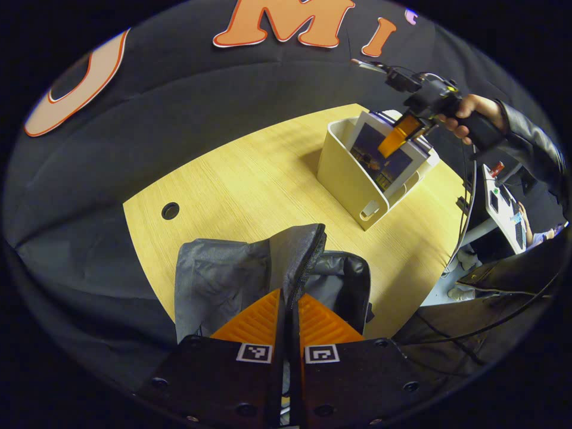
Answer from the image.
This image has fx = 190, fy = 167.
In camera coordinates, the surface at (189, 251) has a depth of 37.7 centimeters.
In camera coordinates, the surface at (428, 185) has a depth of 55.2 centimeters.
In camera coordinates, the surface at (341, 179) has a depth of 44.1 centimeters.
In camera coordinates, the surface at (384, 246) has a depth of 44.7 centimeters.
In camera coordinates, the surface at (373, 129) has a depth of 32.4 centimeters.
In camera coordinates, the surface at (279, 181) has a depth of 52.8 centimeters.
